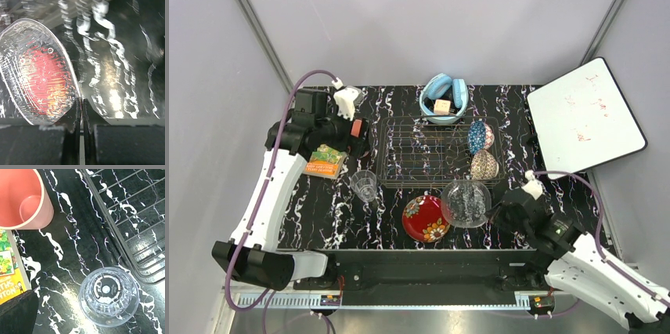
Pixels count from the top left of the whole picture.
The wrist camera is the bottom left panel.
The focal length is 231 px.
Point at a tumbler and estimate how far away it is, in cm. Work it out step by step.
Position in the image: (108, 296)
Endpoints: (103, 268), (114, 326)
Apparent size = sqrt((114 - 103)^2 + (326 - 268)^2) = 59 px
Physical size: about 10.7 cm
Depth = focal length * physical size / apparent size = 231 * 10.7 / 59 = 41.9 cm
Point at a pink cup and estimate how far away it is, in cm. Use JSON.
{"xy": [9, 192], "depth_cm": 34.4}
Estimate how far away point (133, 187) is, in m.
0.401
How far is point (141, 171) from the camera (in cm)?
40.0
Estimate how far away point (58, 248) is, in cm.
40.1
